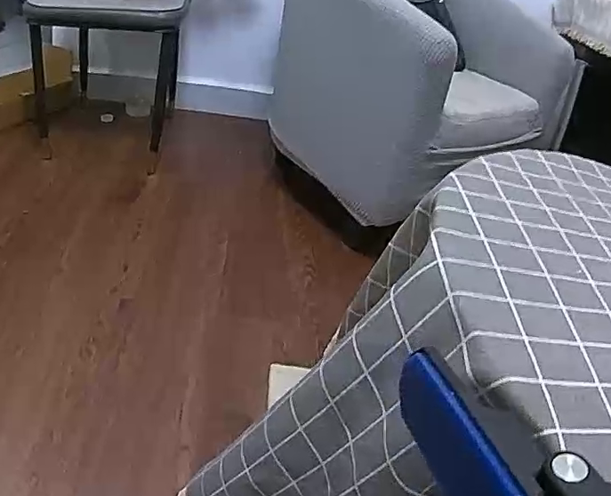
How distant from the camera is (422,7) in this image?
146.7cm

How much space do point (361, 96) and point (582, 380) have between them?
92.4 cm

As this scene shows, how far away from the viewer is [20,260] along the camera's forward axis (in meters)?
1.002

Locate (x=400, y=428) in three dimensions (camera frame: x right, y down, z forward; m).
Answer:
(0.061, 0.108, 0.315)

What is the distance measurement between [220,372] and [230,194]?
22.88 inches

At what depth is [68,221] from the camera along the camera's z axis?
3.735 ft

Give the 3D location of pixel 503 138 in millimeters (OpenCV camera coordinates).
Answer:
(492, -250, 1255)

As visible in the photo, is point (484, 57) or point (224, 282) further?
point (484, 57)

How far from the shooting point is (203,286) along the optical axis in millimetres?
1066

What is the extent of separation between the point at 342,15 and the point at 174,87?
775 millimetres

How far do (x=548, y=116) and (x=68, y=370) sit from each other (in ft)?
4.344

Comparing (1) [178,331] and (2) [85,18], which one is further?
(2) [85,18]

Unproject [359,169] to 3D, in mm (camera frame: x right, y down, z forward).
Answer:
(119, -166, 1170)

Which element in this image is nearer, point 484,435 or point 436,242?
point 484,435

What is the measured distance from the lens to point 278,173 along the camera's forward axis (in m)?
1.501

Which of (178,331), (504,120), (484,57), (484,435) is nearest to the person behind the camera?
(484,435)

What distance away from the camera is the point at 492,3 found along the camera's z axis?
55.54 inches

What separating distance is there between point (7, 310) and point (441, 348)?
2.786 feet

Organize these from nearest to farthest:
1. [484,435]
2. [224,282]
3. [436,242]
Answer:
[484,435] → [436,242] → [224,282]

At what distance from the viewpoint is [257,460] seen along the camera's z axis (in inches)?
17.20

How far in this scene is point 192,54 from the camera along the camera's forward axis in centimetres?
168.9

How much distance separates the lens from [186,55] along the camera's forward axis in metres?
1.690

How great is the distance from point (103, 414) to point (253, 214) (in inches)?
26.23
